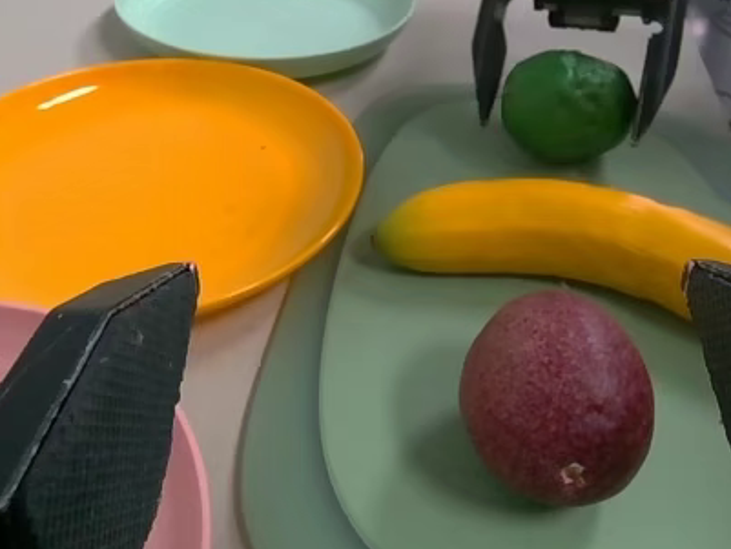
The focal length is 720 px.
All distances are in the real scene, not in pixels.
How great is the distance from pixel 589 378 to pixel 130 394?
144 mm

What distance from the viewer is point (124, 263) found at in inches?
11.60

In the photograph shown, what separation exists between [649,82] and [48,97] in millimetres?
297

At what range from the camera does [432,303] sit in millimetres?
281

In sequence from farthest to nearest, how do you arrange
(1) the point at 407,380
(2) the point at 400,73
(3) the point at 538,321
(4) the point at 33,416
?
1. (2) the point at 400,73
2. (1) the point at 407,380
3. (3) the point at 538,321
4. (4) the point at 33,416

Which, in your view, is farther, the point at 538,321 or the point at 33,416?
the point at 538,321

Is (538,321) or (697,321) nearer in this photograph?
(697,321)

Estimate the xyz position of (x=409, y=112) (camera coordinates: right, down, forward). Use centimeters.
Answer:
(2.5, -9.0, 39.1)

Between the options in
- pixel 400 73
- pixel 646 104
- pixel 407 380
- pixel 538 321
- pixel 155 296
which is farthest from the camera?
pixel 400 73

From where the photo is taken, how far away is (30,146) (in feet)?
1.155

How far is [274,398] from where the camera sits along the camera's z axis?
0.249 m

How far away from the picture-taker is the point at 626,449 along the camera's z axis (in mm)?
194

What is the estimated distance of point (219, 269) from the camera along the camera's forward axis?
0.293m

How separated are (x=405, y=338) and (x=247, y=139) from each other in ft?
0.502

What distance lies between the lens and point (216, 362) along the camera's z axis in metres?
0.263

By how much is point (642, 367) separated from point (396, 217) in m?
0.116

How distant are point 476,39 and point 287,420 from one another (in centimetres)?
21.3

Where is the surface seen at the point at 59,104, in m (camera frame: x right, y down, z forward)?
(-0.158, -0.088, 0.368)

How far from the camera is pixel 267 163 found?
1.150 ft

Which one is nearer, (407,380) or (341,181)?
(407,380)

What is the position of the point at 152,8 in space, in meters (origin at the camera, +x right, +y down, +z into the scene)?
(-0.142, -0.178, 0.468)

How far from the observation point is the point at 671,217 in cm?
27.1

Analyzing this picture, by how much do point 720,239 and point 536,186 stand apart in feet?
0.232
